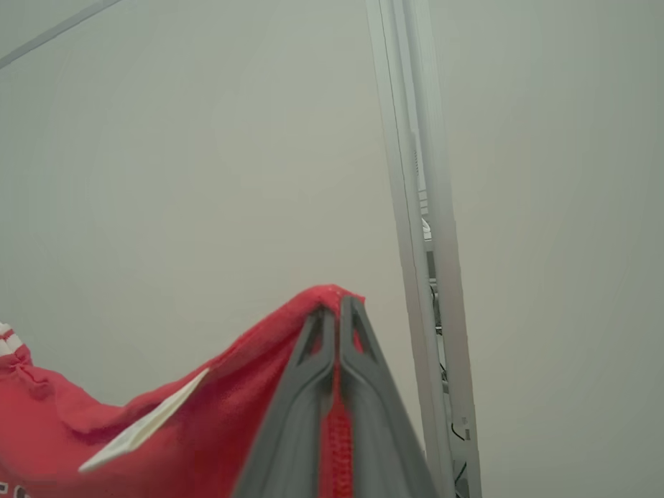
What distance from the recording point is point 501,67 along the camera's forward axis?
436mm

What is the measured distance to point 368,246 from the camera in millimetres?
489

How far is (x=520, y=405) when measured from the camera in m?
0.46

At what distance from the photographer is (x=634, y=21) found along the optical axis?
0.38 m

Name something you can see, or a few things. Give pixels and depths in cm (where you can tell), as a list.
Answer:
- plain pale wall (197,171): 56.4 cm
- pale label (146,422)
- light post (412,171): 46.4 cm

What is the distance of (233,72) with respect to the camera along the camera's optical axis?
533 millimetres

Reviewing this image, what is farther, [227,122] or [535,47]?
[227,122]

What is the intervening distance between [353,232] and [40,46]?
0.63 m

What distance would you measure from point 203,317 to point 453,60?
51.5cm

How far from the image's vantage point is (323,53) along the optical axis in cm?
49.1

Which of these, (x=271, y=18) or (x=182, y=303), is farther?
(x=182, y=303)

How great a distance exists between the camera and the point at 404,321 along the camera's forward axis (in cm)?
49.1

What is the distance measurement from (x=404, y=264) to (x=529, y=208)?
17.2cm

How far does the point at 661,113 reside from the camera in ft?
1.26

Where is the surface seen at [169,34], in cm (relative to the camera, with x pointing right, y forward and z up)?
(-24.2, 54.2, 31.8)

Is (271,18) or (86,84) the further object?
(86,84)

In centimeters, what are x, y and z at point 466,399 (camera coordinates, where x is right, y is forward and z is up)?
(19.2, 49.0, -21.6)

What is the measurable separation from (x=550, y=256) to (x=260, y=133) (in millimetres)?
434
